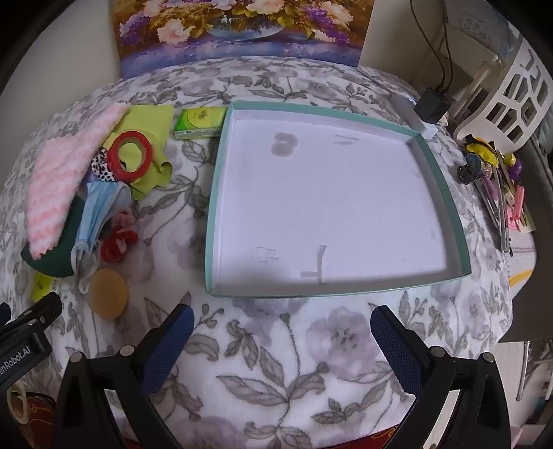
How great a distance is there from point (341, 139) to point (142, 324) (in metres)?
0.317

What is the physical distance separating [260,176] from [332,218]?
8.8 centimetres

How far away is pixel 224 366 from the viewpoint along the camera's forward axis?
15.4 cm

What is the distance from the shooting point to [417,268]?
0.203 meters

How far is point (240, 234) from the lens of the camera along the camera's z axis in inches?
7.65

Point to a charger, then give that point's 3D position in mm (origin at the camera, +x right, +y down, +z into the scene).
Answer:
[431, 103], at (267, -247, 240)

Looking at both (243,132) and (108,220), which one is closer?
(108,220)

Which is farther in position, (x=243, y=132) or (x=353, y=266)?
(x=243, y=132)

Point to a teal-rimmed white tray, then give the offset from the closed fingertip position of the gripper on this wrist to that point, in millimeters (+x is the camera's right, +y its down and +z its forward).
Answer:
(446, 207), offset (227, -86, 95)

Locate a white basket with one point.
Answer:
[511, 96]

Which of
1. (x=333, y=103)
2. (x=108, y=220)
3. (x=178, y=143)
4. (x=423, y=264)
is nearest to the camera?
(x=108, y=220)

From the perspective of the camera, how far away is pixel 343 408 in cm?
14.7

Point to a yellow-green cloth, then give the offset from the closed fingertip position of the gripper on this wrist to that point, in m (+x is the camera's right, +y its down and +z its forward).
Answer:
(151, 121), offset (-0.171, -0.198, 0.079)

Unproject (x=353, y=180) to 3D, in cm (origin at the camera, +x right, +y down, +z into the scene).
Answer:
(8.6, -7.4, 23.1)

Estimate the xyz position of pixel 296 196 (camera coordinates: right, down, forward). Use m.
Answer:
(0.017, -0.048, 0.214)

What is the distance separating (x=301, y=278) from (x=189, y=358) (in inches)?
4.88

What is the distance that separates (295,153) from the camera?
0.235 metres

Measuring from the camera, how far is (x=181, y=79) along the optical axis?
0.946ft

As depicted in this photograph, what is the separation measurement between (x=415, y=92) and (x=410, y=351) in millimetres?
651

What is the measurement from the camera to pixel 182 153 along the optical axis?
0.733 feet

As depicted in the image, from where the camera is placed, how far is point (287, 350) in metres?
0.165

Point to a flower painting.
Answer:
(241, 31)
